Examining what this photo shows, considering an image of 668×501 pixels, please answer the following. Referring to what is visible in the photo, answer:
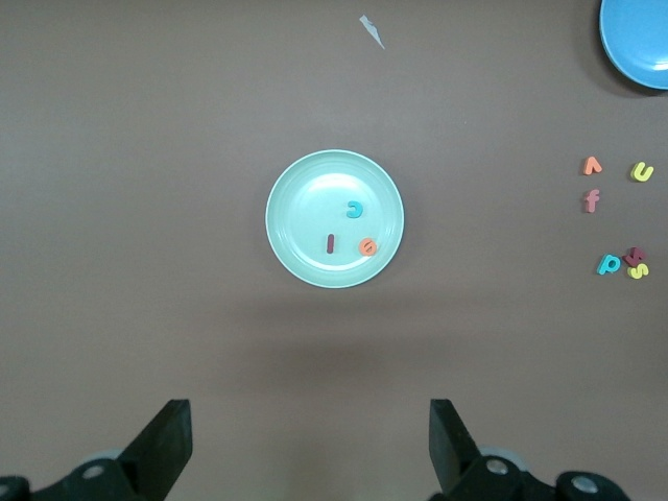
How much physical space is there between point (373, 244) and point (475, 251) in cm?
15.4

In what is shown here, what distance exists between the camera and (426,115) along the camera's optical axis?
1.898ft

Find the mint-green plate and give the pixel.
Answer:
(303,240)

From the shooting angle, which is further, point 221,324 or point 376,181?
point 221,324

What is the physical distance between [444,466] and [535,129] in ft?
1.867

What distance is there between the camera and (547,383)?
0.625 m

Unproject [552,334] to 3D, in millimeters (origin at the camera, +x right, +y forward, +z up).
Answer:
(329, 615, -122)

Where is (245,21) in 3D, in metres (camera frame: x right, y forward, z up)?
(-0.130, 0.569, 0.331)

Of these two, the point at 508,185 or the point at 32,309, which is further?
the point at 32,309

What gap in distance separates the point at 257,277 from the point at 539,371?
459 millimetres

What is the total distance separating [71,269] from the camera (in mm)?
624

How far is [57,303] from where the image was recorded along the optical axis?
632mm

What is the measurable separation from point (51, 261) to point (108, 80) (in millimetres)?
289

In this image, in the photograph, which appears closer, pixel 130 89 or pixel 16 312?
pixel 130 89

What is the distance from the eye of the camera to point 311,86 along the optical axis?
0.578 metres

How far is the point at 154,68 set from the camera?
581mm

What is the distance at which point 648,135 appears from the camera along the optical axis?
22.55 inches

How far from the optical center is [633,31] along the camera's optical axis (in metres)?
0.547
